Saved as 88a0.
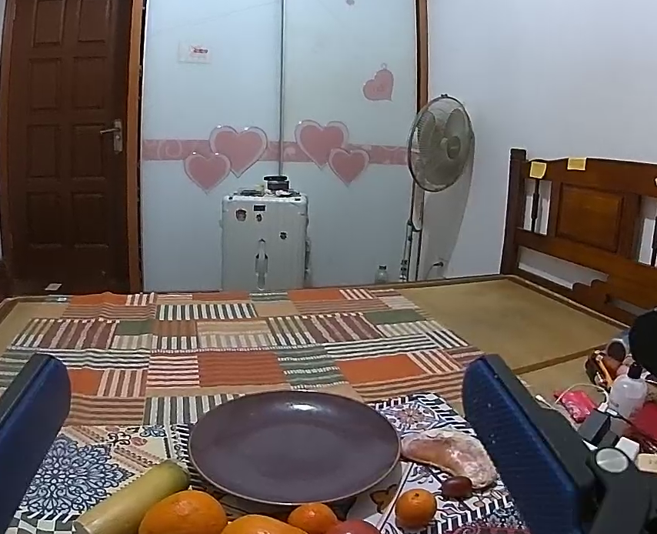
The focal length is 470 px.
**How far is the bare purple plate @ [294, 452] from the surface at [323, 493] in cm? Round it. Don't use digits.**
Seven centimetres.

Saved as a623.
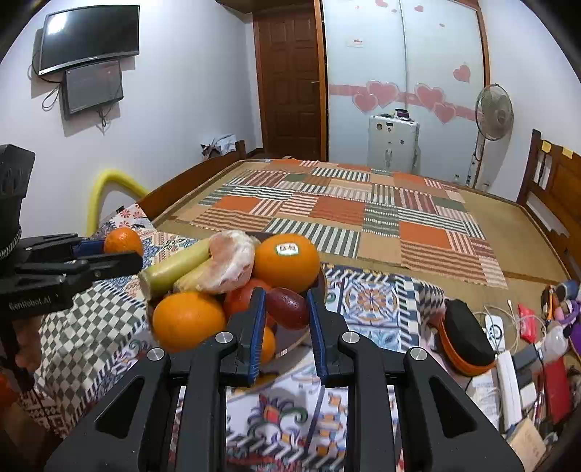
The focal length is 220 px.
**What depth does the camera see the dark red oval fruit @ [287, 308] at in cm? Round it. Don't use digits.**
Eleven centimetres.

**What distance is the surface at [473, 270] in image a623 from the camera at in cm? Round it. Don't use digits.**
Forty-seven centimetres.

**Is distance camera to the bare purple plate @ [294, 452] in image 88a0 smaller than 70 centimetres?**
Yes.

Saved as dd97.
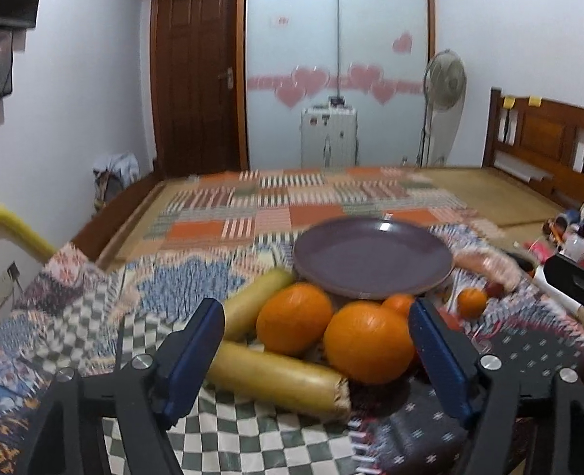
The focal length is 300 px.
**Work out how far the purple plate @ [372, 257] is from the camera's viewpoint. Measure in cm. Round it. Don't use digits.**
Thirty-six centimetres.

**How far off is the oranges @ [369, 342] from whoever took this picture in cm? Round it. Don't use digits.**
Eighteen centimetres.

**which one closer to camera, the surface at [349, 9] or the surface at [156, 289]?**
The surface at [156, 289].

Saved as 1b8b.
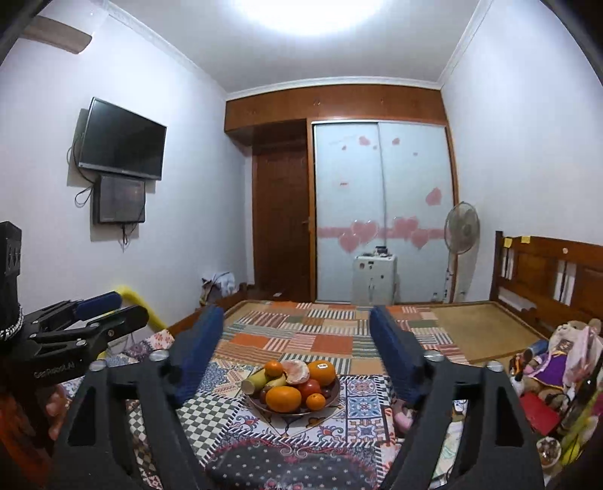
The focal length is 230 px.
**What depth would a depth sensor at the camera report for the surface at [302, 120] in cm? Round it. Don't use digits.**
Two hundred twenty-seven centimetres.

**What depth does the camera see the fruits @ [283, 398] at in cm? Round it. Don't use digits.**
Thirty-four centimetres.

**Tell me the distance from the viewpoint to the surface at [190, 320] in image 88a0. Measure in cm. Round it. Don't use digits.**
One hundred twenty-seven centimetres.

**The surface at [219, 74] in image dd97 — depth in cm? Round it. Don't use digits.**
Two hundred thirty-eight centimetres.

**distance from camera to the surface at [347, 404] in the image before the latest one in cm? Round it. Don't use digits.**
Seventeen centimetres.

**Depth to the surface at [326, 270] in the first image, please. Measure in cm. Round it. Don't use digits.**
Two hundred fifty-two centimetres.

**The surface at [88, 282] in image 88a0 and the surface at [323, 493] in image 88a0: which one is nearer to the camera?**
The surface at [323, 493] in image 88a0.

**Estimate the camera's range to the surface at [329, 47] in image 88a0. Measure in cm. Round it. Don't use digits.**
Two hundred twenty-six centimetres.

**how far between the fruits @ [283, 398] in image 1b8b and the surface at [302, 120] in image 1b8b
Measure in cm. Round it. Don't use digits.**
Two hundred fifty-five centimetres.

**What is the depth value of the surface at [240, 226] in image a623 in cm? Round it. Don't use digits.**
Seventy-two centimetres.

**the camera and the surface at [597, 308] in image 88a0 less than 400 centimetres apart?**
Yes.

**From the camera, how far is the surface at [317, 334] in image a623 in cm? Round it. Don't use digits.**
Eight centimetres.

